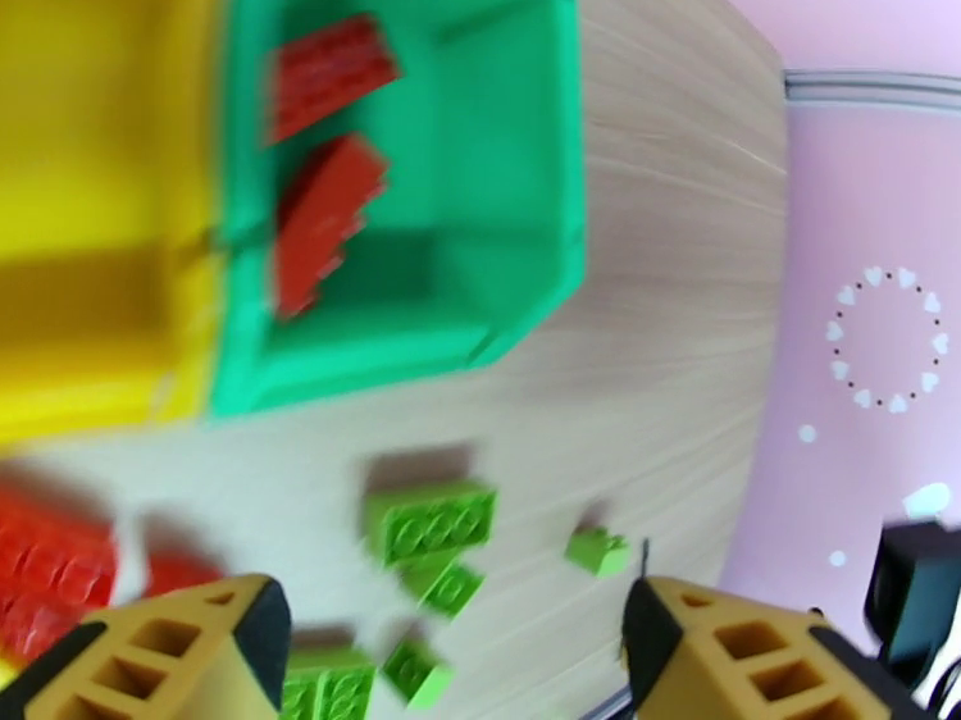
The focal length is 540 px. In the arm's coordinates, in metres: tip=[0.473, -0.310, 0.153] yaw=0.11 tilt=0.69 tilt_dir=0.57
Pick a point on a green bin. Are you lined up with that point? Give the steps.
Green bin: pixel (561, 133)
Where the gripper would land if lowered straight down: (245, 408)
Gap right in the picture ≈ 0.087 m
Gap up in the picture ≈ 0.101 m
Picture right, in the arm's axes = (cos(yaw), sin(yaw)) = (cos(0.11), sin(0.11)) = (0.994, 0.110)
Picture up, in the arm's axes = (-sin(yaw), cos(yaw)) = (-0.110, 0.994)
Move = gap right * picture right + gap up * picture up = 0.087 * (0.994, 0.110) + 0.101 * (-0.110, 0.994) = (0.075, 0.110) m
New position = tip + move = (0.473, -0.310) + (0.075, 0.110) = (0.548, -0.200) m
Length of the move = sqrt(0.075^2 + 0.110^2) = 0.133 m
Lined up (within 0.02 m)? 0.133 >= 0.02, so no
